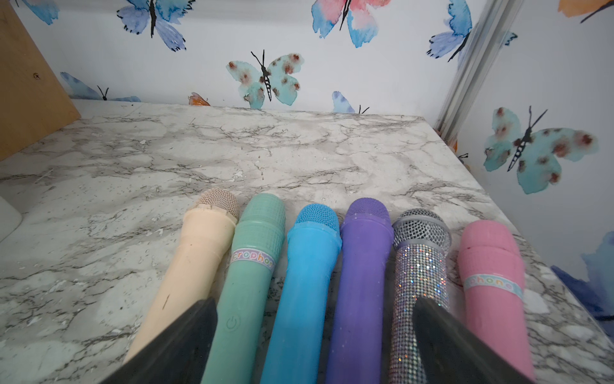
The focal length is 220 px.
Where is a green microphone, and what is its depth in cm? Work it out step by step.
Location: (256, 266)
Edge pixels: (223, 285), (267, 296)
Size in pixels = sqrt((267 - 223)^2 + (296 - 285)^2) = 45 px
Actual size ≈ 3.2 cm
Depth = focal length * actual size / size in pixels = 220 * 3.2 / 45 = 15.6 cm
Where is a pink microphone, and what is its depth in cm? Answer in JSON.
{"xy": [488, 266], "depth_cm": 17.3}
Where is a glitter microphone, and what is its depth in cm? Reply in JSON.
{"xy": [418, 266], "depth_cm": 17.0}
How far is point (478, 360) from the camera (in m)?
0.064
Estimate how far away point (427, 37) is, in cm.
38.1
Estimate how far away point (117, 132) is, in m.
0.357
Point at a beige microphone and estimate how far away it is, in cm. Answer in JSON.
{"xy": [199, 245], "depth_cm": 17.1}
